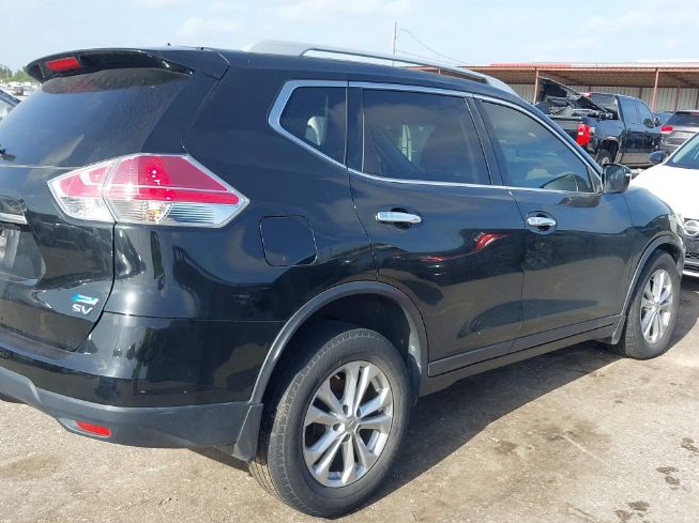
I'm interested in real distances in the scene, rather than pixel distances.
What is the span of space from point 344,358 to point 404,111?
124 cm

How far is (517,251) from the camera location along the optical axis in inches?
147

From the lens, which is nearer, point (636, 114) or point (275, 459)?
point (275, 459)

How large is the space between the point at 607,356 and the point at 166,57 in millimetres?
3873

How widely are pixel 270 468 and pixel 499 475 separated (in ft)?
4.10

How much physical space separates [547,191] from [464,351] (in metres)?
1.10

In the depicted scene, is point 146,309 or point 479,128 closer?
point 146,309

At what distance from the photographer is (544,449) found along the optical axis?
379 centimetres

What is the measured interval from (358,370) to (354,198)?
713mm

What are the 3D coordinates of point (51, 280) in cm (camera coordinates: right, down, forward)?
(-108, 7, 265)

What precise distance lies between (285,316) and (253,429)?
44cm

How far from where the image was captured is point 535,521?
3.11 m

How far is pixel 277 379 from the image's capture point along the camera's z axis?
2.81 m

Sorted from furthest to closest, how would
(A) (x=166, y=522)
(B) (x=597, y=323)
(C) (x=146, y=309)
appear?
(B) (x=597, y=323) > (A) (x=166, y=522) > (C) (x=146, y=309)

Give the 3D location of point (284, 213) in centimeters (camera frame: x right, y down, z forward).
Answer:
(-24, -18, 272)

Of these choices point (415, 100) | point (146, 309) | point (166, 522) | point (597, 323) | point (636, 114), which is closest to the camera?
point (146, 309)

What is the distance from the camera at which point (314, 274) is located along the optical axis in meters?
2.78

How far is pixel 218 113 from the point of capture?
8.87 feet

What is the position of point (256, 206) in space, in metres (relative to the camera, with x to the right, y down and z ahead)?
(-0.33, -0.20, 2.64)

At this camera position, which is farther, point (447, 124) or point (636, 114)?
point (636, 114)

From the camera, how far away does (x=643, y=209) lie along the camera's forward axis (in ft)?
16.1

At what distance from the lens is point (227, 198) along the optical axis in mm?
2582

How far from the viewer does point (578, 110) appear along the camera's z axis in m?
16.1
